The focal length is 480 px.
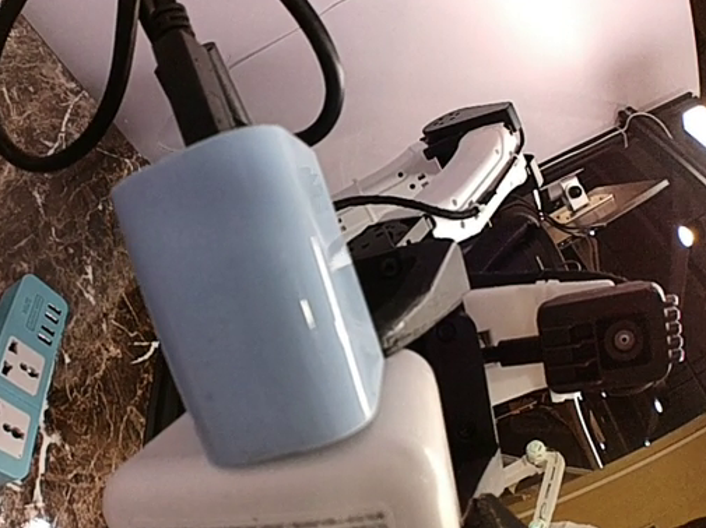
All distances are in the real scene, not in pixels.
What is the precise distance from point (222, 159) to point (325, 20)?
64.3 cm

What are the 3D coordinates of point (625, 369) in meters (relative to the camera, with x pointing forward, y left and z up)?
(0.152, -0.099, -0.037)

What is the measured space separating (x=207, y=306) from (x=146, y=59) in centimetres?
66.3

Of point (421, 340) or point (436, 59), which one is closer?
point (421, 340)

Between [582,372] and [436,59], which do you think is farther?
[436,59]

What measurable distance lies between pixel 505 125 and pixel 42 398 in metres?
0.44

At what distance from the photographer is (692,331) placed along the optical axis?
3.17 metres

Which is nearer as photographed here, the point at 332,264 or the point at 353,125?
the point at 332,264

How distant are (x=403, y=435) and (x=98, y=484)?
1.186 ft

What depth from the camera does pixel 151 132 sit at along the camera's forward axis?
0.67 metres

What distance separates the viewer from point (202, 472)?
0.06 meters

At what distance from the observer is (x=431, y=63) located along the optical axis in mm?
681

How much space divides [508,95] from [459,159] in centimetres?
43.5

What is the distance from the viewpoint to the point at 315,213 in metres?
0.07

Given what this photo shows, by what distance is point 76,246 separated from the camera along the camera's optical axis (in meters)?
0.42

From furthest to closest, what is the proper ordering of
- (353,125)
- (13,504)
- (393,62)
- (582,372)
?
(353,125)
(393,62)
(13,504)
(582,372)

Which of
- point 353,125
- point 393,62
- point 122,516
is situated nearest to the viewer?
point 122,516

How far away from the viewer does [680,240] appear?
3.29 m

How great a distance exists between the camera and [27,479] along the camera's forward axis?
257 millimetres

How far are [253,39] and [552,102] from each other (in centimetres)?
50.1

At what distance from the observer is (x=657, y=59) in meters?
0.70

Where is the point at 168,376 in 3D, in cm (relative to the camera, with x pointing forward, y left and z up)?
(47.1, 19.3, -11.9)

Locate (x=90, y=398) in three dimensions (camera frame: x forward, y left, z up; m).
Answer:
(0.354, 0.221, -0.115)
